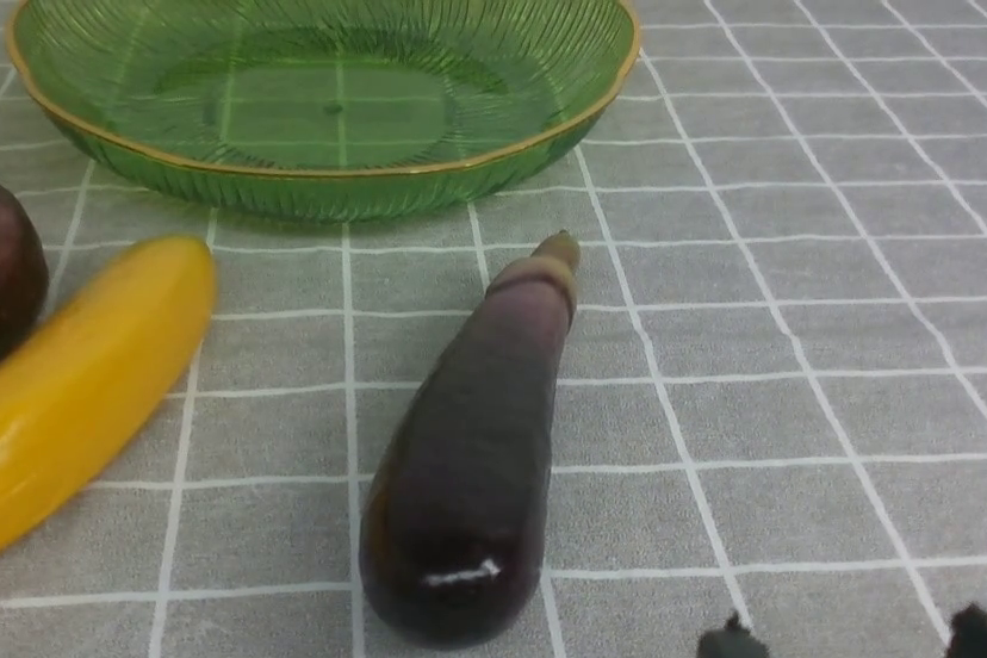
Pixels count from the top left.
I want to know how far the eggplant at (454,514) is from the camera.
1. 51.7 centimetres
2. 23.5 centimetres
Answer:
2
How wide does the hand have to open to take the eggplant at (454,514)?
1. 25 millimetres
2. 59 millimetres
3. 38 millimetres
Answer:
3
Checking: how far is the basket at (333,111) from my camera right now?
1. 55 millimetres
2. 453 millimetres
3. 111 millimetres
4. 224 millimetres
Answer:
2
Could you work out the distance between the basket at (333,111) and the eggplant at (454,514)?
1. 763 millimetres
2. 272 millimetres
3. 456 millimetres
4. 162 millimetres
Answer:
2
